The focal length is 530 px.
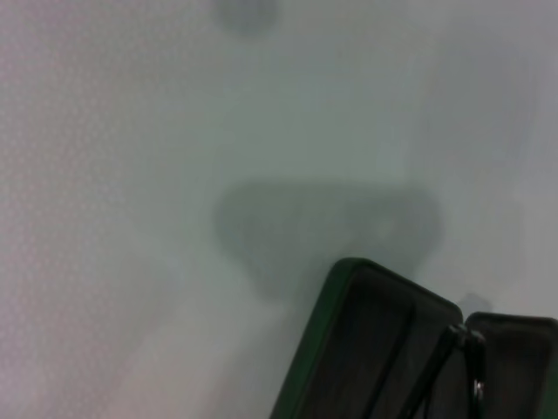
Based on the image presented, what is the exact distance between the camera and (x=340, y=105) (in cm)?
22.6

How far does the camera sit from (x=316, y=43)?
22.0 cm

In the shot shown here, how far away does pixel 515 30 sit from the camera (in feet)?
0.870

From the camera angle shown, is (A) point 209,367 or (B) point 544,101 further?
(B) point 544,101

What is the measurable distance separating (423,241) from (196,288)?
10.8cm

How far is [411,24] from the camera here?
0.239 metres

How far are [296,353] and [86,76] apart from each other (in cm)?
13.5

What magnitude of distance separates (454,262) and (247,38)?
0.141 metres

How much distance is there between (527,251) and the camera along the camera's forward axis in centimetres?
27.3

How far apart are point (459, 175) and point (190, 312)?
0.140m

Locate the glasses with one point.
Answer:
(436, 371)

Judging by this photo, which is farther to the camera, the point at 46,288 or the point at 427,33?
the point at 427,33

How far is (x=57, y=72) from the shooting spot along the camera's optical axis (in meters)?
0.184

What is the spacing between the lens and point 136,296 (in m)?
0.197

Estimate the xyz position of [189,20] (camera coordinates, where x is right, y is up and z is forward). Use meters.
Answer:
(-0.036, 0.072, 0.200)

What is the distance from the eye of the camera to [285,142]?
218 millimetres

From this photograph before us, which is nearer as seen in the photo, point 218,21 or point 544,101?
point 218,21

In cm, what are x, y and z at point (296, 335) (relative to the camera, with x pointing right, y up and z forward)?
(0.5, -5.3, 22.3)
